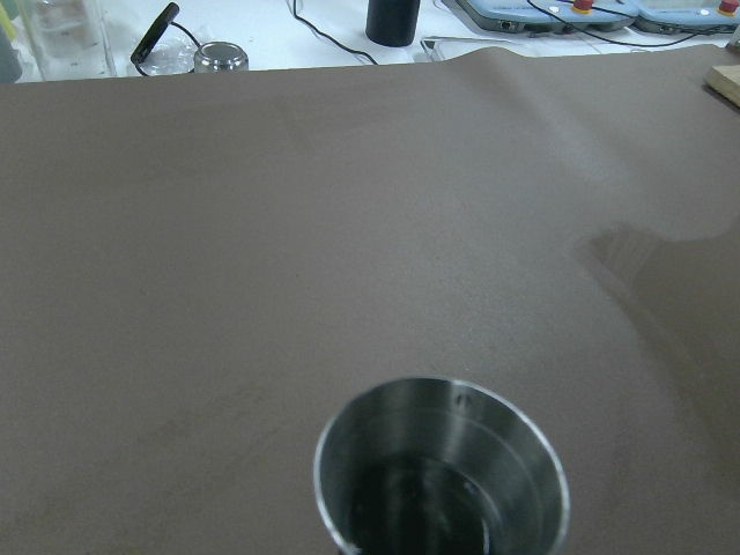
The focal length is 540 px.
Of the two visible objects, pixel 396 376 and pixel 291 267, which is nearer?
pixel 396 376

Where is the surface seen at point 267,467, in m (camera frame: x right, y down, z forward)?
(-0.041, 0.075, 0.217)

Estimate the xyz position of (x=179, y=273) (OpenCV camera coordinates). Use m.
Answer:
(-0.100, -0.004, 0.283)

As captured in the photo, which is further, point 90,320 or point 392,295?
point 392,295

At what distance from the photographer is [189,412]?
0.229 meters

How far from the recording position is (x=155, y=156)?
34.8 cm

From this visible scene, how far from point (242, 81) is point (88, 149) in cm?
13.8

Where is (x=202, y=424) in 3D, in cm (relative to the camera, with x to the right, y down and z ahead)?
(-7.1, 6.1, 22.6)

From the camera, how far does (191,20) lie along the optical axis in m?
0.737

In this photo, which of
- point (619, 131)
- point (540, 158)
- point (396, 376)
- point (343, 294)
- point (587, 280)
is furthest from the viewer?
point (619, 131)

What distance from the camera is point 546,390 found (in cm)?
25.9

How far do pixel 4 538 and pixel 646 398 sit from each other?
277 millimetres

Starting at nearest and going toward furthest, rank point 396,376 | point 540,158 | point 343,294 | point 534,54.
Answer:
point 396,376, point 343,294, point 540,158, point 534,54

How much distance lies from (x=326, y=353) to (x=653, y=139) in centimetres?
35.0

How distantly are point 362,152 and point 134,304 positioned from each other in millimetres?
190

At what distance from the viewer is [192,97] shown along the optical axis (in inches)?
15.89

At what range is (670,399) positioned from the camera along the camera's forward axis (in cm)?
26.4

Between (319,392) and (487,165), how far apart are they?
0.223 metres

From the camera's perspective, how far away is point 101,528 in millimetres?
194

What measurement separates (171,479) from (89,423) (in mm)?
44

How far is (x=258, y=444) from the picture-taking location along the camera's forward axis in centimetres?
22.3

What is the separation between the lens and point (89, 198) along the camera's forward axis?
314mm

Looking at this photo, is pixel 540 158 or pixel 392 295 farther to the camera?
pixel 540 158
